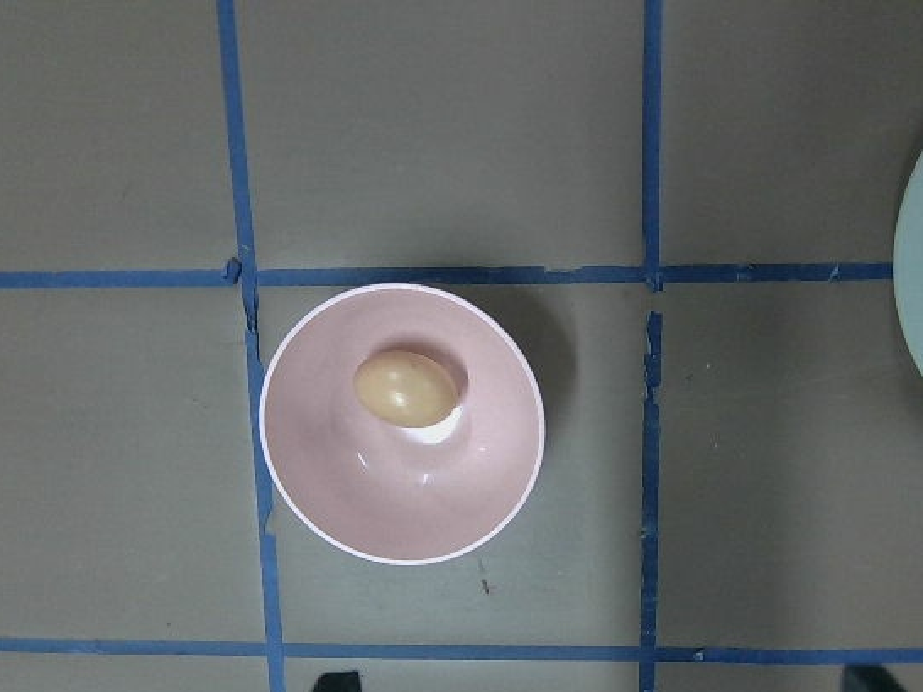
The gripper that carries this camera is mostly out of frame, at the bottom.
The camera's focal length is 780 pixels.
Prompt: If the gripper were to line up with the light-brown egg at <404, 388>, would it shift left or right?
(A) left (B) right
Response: A

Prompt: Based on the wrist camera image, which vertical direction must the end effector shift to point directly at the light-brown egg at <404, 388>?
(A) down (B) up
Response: B

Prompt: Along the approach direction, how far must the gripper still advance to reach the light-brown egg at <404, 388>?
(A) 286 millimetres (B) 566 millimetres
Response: A

